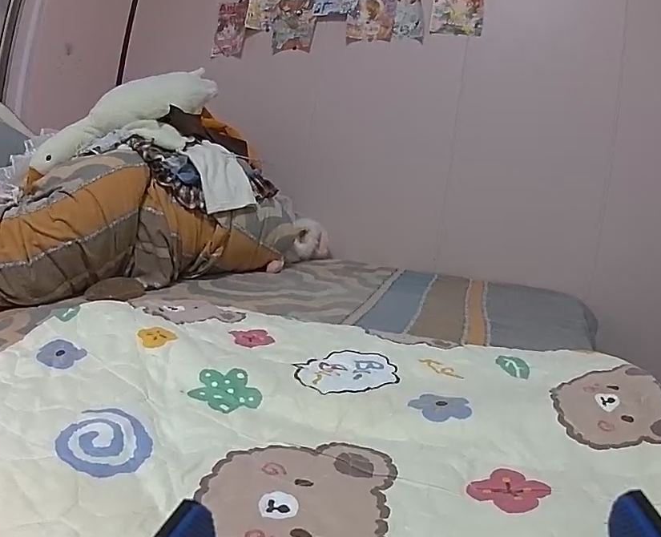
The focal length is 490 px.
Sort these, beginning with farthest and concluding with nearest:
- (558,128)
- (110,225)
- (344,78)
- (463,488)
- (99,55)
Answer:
(99,55), (344,78), (558,128), (110,225), (463,488)

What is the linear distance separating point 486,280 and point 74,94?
217.1 cm

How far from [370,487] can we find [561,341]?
877 millimetres

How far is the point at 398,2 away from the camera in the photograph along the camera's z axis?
1.836m

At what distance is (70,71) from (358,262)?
1.758 m

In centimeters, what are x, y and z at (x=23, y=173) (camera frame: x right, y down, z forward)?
(-104.8, -36.9, 142.5)

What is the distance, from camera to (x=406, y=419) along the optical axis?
56.4 cm

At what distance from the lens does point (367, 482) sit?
441mm

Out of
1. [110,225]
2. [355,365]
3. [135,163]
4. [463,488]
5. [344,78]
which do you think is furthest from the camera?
[344,78]

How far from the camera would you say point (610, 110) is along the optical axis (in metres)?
1.580

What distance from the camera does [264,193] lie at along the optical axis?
5.461 ft

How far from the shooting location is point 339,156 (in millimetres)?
2010

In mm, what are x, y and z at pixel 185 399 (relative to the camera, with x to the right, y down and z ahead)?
(-184, 155, 580)

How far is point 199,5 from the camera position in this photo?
85.99 inches

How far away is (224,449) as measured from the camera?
0.486 m

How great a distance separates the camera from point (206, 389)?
2.000 ft

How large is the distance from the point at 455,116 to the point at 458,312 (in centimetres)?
87.6

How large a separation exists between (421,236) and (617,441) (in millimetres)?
1466

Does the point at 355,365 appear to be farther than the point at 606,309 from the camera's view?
No

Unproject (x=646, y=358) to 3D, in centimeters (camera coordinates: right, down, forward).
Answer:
(123.9, 31.6, 163.3)

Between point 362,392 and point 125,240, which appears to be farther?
point 125,240

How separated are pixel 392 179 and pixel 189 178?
832mm

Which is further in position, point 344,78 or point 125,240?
point 344,78
